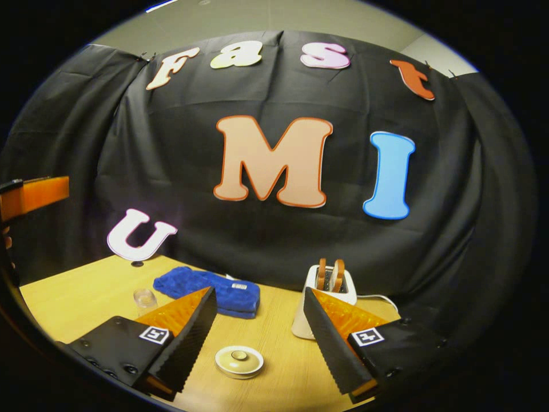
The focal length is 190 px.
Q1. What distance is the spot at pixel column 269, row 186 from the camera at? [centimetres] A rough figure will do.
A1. It's 59 cm away.

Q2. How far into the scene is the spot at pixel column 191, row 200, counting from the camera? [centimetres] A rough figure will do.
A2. Roughly 65 cm.

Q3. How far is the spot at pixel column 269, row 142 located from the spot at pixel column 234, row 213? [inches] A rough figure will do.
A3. ~12 in

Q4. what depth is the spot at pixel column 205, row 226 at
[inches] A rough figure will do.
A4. Maybe 27 in.

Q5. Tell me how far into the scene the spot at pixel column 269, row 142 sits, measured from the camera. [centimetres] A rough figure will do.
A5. Looks like 58 cm.

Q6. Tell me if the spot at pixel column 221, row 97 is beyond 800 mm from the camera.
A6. Nope

